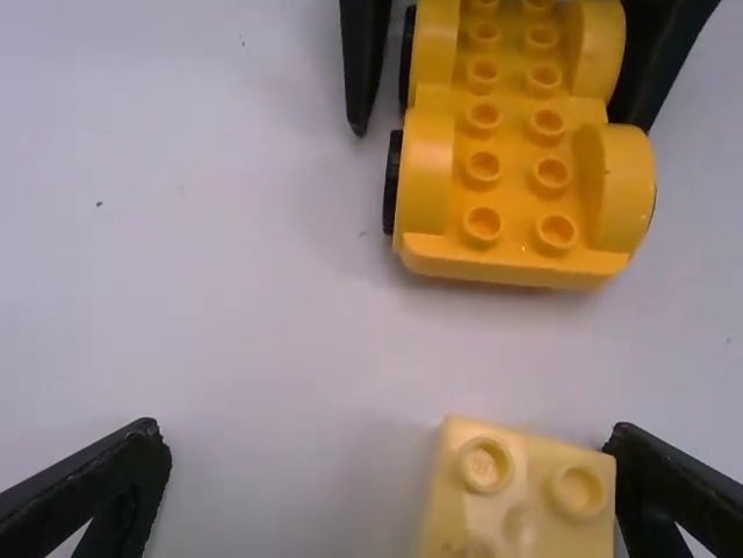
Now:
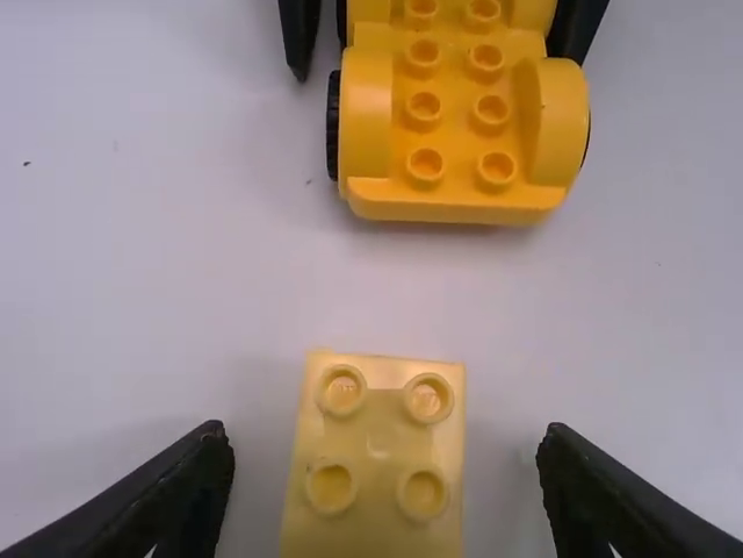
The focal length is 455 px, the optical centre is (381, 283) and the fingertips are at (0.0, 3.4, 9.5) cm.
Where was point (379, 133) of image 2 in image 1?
[437, 190]
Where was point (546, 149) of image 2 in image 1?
[609, 215]
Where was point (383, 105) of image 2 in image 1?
[443, 164]
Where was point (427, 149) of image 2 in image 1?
[485, 208]
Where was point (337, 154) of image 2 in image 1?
[394, 209]
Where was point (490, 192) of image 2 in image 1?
[549, 254]
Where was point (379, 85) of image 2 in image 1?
[439, 144]
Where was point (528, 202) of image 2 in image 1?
[589, 267]
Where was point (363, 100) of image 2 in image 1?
[424, 158]
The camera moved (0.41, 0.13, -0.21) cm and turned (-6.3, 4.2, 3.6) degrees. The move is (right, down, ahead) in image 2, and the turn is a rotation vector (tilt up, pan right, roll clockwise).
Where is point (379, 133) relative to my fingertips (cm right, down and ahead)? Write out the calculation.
In image 1: (437, 190)
Lens distortion: small
Without the rotation = (437, 190) rotated by (6.3, -4.2, -3.6) degrees = (397, 135)
Parallax in x = 397 − 379 = 18 px
Pixels from centre = 397 − 381 = 16 px
Depth = (focal length × move right − pixels from centre × move ahead) ÷ parallax = (455 × 0.41 − 16 × (-0.21)) ÷ 18 = (186.55 − (-3.36)) ÷ 18 = 189.91 ÷ 18 = 10.6 cm
Right of the camera = (x − centre x) × depth ÷ focal length = (379 − 381) × 10.6 ÷ 455 = 0.0 cm
Down from the camera = (y − centre y) × depth ÷ focal length = (133 − 283) × 10.6 ÷ 455 = -3.5 cm
From the fingertips = (right, down, depth) − fingertips = (0.0, -3.5, 10.6) − (0.0, 3.4, 9.5) = (0.0, -6.9, 1.1) cm
Would closing now pinch that exact spot? no
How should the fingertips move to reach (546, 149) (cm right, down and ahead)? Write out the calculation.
In image 1: (609, 215)
Lens distortion: small
Without the rotation = (609, 215) rotated by (6.3, -4.2, -3.6) degrees = (567, 153)
Parallax in x = 567 − 546 = 21 px
Pixels from centre = 567 − 381 = 186 px
Depth = (focal length × move right − pixels from centre × move ahead) ÷ parallax = (455 × 0.41 − 186 × (-0.21)) ÷ 21 = (186.55 − (-39.06)) ÷ 21 = 225.61 ÷ 21 = 10.7 cm
Right of the camera = (x − centre x) × depth ÷ focal length = (546 − 381) × 10.7 ÷ 455 = 3.9 cm
Down from the camera = (y − centre y) × depth ÷ focal length = (149 − 283) × 10.7 ÷ 455 = -3.2 cm
From the fingertips = (right, down, depth) − fingertips = (3.9, -3.2, 10.7) − (0.0, 3.4, 9.5) = (3.9, -6.6, 1.2) cm
Would closing now pinch that exact spot? no
